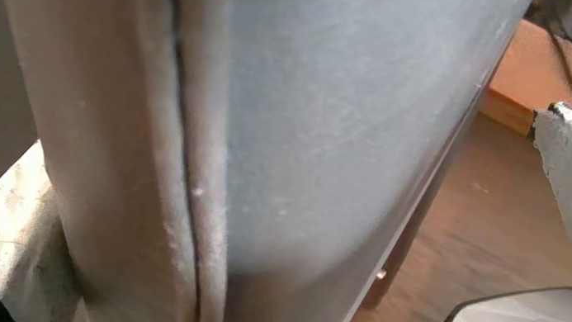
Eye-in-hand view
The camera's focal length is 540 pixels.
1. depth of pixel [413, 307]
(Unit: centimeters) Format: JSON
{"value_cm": 78.2}
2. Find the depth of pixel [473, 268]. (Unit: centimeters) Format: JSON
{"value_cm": 85.5}
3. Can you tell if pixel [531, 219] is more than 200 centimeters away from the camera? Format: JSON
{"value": false}
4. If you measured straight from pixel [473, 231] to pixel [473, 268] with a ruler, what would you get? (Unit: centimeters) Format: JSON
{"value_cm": 7.0}
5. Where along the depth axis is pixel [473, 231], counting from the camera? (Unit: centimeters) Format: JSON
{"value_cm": 89.7}
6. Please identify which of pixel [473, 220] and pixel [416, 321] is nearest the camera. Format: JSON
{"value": "pixel [416, 321]"}
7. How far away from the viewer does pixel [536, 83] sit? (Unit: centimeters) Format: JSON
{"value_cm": 85.9}
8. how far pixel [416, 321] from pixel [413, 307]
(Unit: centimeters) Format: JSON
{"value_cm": 2.0}
